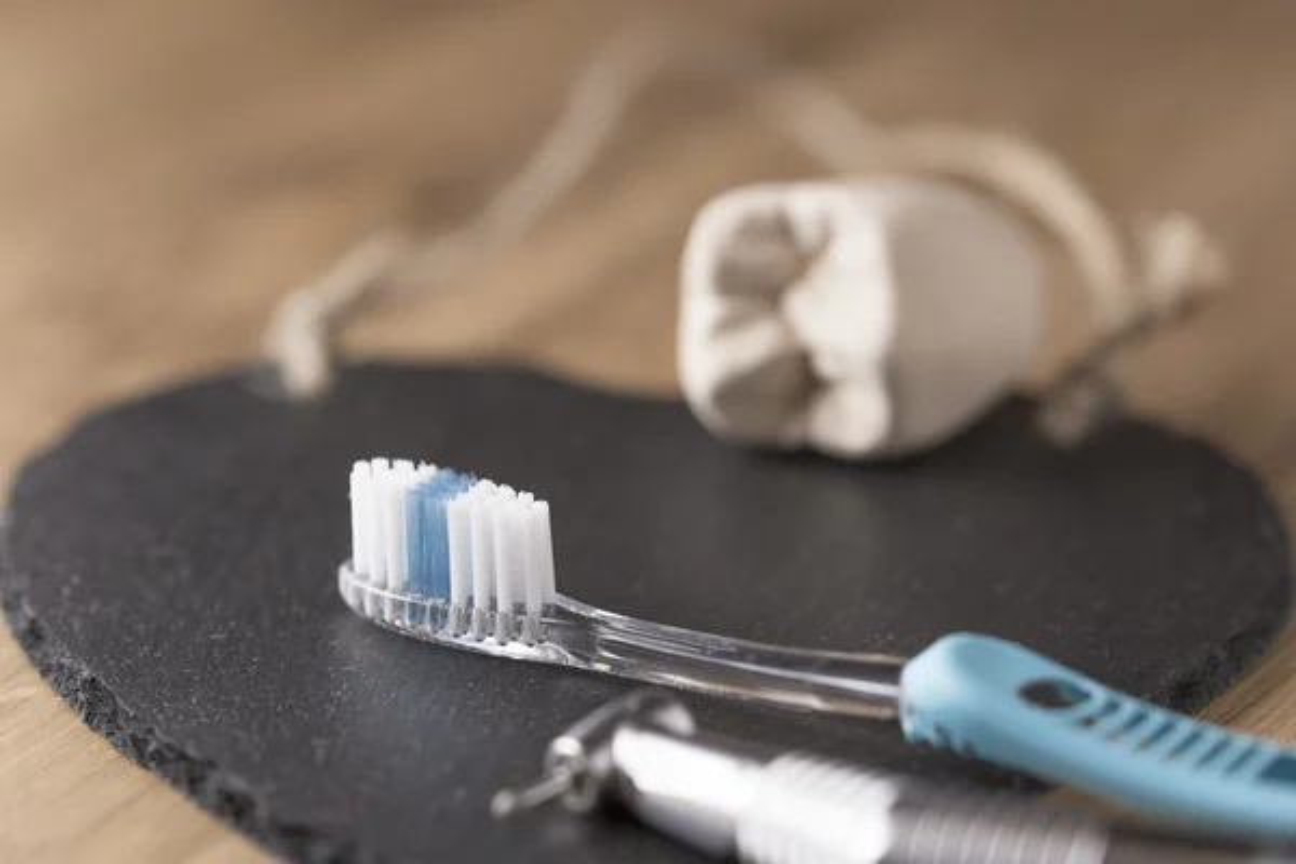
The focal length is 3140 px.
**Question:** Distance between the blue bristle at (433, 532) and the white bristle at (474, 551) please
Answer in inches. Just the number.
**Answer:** 0.2

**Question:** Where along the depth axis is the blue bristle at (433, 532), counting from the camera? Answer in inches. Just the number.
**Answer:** 11.7

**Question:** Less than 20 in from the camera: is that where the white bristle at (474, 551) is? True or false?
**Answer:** true

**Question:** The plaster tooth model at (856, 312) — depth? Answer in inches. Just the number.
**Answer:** 13.1

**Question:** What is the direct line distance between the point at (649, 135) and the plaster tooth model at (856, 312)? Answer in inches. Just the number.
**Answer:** 4.8

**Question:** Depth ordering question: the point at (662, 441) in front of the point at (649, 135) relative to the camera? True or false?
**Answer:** true

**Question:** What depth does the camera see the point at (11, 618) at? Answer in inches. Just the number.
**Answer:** 12.4

